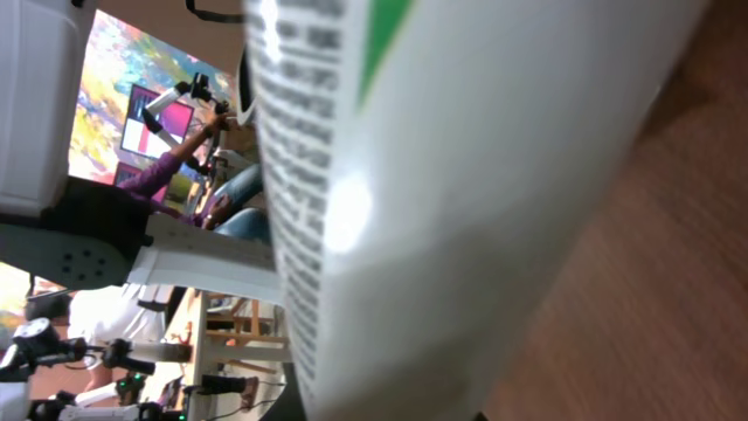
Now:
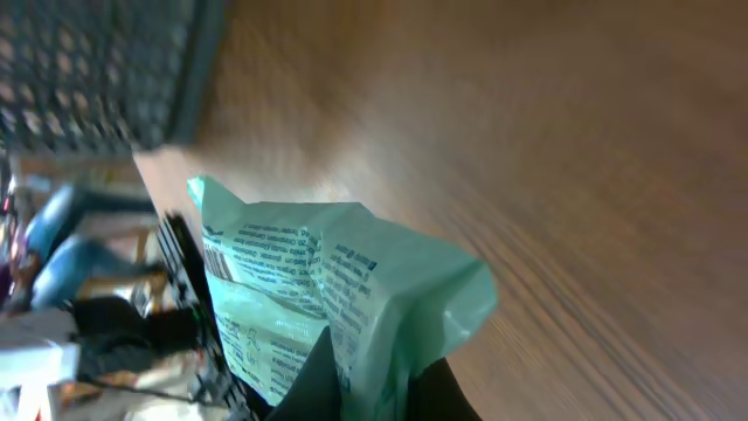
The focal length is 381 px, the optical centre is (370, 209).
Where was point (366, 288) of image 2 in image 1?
moved
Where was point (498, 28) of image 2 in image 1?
out of view
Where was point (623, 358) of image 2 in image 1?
out of view
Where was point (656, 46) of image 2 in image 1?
out of view
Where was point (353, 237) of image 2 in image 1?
moved
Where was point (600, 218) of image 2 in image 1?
out of view
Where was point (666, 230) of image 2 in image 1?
out of view
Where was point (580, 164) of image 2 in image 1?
out of view
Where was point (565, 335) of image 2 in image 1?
out of view
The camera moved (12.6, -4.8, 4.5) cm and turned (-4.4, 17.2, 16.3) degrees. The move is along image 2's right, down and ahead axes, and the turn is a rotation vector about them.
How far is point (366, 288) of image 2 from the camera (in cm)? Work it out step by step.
Match in image 1: it moved, so can't triangulate
Depth by eye ≈ 7.5 cm
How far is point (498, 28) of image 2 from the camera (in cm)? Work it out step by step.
Match in image 1: out of view, so can't triangulate
Depth by eye ≈ 27.2 cm
